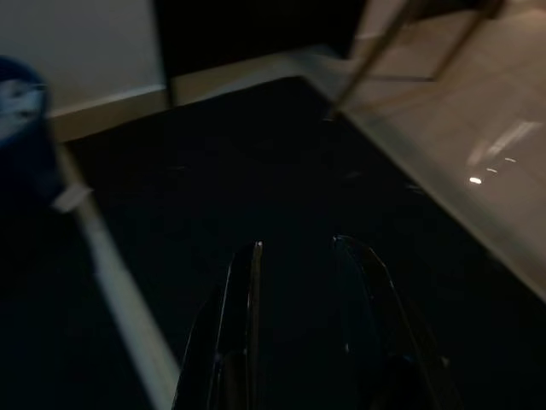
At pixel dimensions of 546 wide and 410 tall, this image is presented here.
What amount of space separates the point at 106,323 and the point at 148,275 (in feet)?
0.43

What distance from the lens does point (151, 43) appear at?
95.8cm

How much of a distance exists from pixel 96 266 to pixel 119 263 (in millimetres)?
51

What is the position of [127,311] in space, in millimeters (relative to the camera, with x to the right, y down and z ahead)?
(-329, 247, 777)

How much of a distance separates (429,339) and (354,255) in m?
0.03

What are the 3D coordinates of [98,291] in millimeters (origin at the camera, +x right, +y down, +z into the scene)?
(-406, 208, 798)

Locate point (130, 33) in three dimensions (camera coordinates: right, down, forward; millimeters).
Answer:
(-379, -441, 908)

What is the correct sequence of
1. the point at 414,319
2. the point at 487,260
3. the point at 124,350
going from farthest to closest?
1. the point at 487,260
2. the point at 124,350
3. the point at 414,319

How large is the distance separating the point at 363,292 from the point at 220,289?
34mm

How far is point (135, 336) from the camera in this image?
2.460 feet

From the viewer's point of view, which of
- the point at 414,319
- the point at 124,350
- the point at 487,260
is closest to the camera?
the point at 414,319

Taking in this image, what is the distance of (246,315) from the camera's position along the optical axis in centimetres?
7.2

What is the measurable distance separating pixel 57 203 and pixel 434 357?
40.25 inches

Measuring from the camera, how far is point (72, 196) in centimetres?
91.5

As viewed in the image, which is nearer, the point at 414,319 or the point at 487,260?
the point at 414,319

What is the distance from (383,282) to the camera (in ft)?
0.26

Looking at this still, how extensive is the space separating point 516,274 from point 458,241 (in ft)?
0.57

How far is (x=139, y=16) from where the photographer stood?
886 mm

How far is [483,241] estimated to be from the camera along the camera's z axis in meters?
1.01

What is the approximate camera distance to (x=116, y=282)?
812 millimetres

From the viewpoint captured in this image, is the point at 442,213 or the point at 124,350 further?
the point at 442,213

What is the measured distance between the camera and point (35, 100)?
0.72 metres

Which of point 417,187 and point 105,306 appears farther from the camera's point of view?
point 417,187
